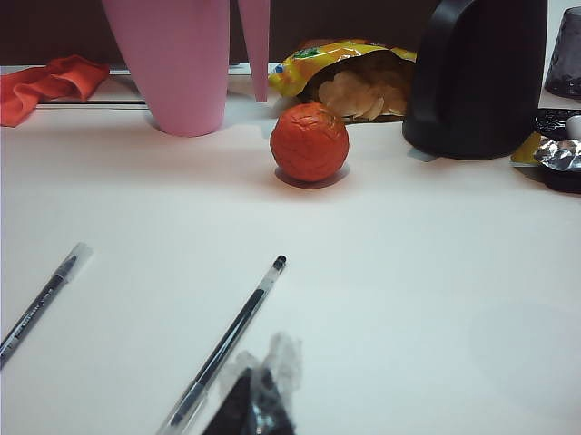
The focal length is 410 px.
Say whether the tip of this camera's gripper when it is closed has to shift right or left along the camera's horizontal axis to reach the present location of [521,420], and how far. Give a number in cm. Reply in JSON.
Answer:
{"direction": "right", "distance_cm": 12.2}

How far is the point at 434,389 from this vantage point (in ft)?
0.733

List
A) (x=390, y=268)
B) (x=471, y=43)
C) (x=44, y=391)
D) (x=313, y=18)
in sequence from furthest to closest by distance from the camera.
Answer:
(x=313, y=18) → (x=471, y=43) → (x=390, y=268) → (x=44, y=391)

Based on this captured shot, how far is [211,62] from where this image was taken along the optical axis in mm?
451

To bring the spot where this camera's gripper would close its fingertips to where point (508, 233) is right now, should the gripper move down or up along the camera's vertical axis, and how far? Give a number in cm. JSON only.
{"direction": "up", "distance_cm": 2.4}

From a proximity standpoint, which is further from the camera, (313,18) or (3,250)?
(313,18)

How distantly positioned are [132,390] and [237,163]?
26.4 centimetres

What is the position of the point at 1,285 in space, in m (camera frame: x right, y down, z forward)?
(-0.216, 0.051, 0.303)

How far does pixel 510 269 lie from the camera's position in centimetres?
29.5

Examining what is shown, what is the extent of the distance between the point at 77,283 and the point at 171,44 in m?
0.258

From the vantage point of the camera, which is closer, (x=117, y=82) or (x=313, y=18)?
(x=313, y=18)

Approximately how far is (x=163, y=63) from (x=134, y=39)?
37mm

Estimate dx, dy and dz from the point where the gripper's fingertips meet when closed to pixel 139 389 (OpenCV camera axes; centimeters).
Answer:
(-7.8, 5.9, 13.4)

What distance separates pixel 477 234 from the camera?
329 millimetres

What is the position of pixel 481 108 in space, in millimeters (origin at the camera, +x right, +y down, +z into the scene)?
(176, -102, 393)

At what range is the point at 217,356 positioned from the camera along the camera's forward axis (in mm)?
242

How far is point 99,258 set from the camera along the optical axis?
323mm

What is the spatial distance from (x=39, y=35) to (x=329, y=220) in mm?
645

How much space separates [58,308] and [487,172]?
1.263ft

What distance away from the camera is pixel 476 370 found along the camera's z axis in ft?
0.761

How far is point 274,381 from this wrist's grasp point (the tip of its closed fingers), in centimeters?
14.7

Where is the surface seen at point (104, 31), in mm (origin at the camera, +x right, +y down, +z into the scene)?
(-308, -299, 669)

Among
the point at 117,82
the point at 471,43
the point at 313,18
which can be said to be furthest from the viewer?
the point at 117,82

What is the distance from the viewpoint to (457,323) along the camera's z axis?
259 millimetres

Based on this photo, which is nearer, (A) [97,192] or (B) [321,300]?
(B) [321,300]

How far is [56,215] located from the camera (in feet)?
1.229

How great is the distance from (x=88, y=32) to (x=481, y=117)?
620mm
